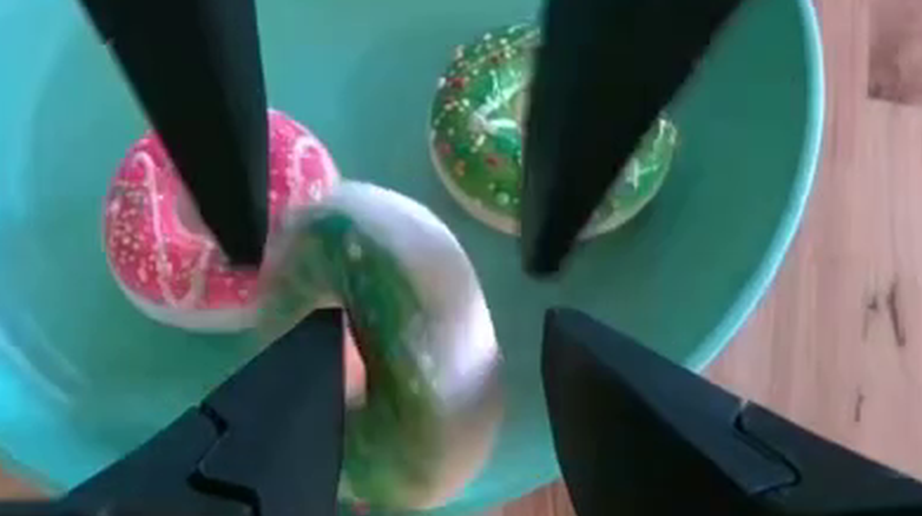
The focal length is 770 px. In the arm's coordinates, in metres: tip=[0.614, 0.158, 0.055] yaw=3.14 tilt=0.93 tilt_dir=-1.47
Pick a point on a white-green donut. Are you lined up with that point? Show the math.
White-green donut: at (383, 342)
Spot straight below the gripper: (456, 339)
Error right in the picture: about -0.010 m
Error up in the picture: about -0.003 m
Picture right, in the arm's axes = (cos(yaw), sin(yaw)) = (cos(3.14), sin(3.14)) = (-1.000, 0.002)
Picture up, in the arm's axes = (-sin(yaw), cos(yaw)) = (-0.002, -1.000)
Move = error right * picture right + error up * picture up = -0.010 * (-1.000, 0.002) + (-0.003) * (-0.002, -1.000) = (0.010, 0.003) m
Goal = tip + move = (0.614, 0.158) + (0.010, 0.003) = (0.624, 0.161) m
Length of the move = sqrt(0.010^2 + 0.003^2) = 0.010 m
Lined up (within 0.02 m)? 0.010 < 0.02, so yes
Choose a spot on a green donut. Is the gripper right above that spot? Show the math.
Green donut: at (491, 118)
Spot straight below the gripper: (456, 339)
Error right in the picture: about 0.008 m
Error up in the picture: about 0.052 m
Picture right, in the arm's axes = (cos(yaw), sin(yaw)) = (cos(3.14), sin(3.14)) = (-1.000, 0.002)
Picture up, in the arm's axes = (-sin(yaw), cos(yaw)) = (-0.002, -1.000)
Move = error right * picture right + error up * picture up = 0.008 * (-1.000, 0.002) + 0.052 * (-0.002, -1.000) = (-0.008, -0.052) m
Goal = tip + move = (0.614, 0.158) + (-0.008, -0.052) = (0.606, 0.106) m
Length of the move = sqrt((-0.008)^2 + (-0.052)^2) = 0.053 m
Lined up (within 0.02 m)? 0.053 >= 0.02, so no
